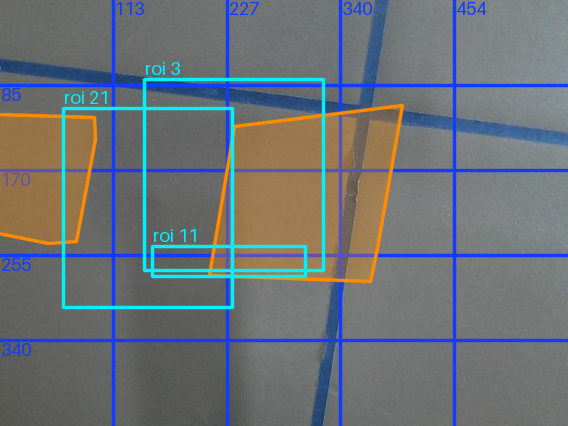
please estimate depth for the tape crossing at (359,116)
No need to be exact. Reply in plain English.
The tape crossing at (359,116) appears at a camera distance of 32 cm.
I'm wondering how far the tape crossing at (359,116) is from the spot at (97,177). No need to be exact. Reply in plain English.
The tape crossing at (359,116) lies at a distance from the spot at (97,177) of about 21 cm.
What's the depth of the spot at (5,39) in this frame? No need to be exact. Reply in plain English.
The camera sees the spot at (5,39) at a depth of 32 cm.
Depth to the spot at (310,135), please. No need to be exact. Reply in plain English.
The distance from the camera to the spot at (310,135) is 32 cm.
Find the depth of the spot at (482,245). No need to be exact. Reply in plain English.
Relative to the camera, the spot at (482,245) sits at a depth of 33 cm.
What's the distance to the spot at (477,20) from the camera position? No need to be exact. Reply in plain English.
The distance from the camera to the spot at (477,20) comes out to 31 cm.
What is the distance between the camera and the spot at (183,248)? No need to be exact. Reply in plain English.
As far as I can tell, the spot at (183,248) is 33 cm from the camera.
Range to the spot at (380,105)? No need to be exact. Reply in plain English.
As far as I can tell, the spot at (380,105) is 32 cm from the camera.
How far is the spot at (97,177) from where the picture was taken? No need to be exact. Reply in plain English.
The distance from the camera to the spot at (97,177) comes out to 33 cm.
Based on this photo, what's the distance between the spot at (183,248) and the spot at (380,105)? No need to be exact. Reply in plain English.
In the real scene, the spot at (183,248) and the spot at (380,105) are separated by 19 cm, point to point.
